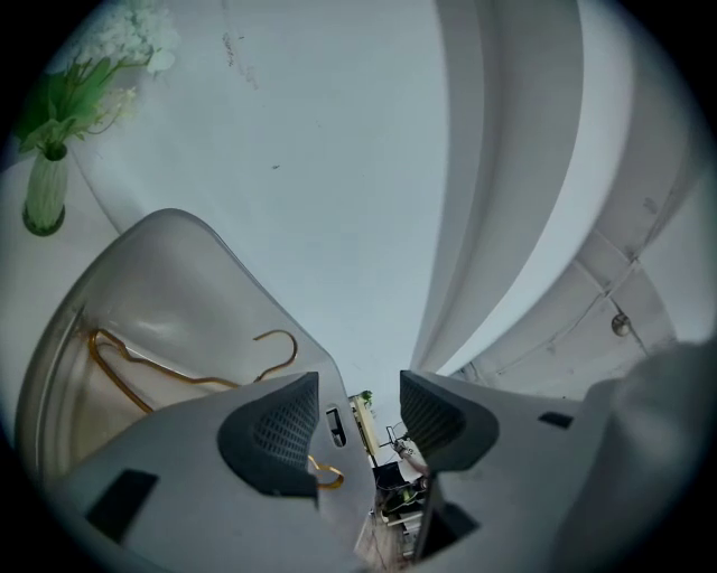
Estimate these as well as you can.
The direct distance between the surface at <441, 323> and the surface at <378, 207> works out to 798 millimeters.
The Euclidean distance from the surface at <363, 153> to the surface at <336, 161> measures 43 millimeters.
The actual distance between the surface at <334, 221> and the surface at <508, 205> is close to 402 millimeters.
Of the surface at <363, 153> and the surface at <508, 205>, the one farther from the camera is the surface at <508, 205>.
Between the surface at <336, 161> and the surface at <378, 207>, the nearer to the camera turns out to be the surface at <336, 161>.
